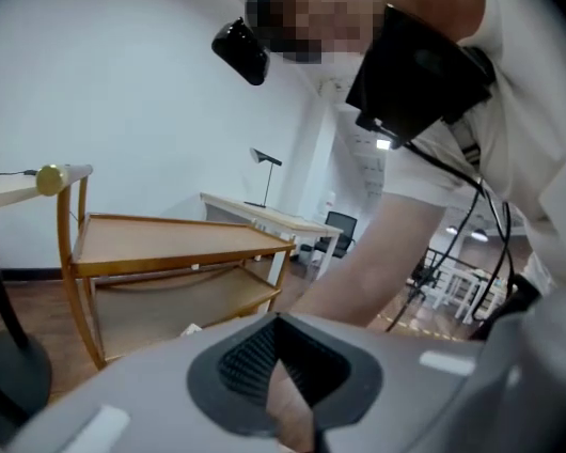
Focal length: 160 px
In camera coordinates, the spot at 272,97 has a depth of 1.5 metres.
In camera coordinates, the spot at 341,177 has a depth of 3.7 metres.
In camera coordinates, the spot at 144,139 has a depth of 0.8 metres.
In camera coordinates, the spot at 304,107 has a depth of 2.0 metres.
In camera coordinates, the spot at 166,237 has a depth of 0.3 metres.
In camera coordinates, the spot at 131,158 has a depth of 0.8 metres.
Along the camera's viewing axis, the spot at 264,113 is 1.5 metres out.
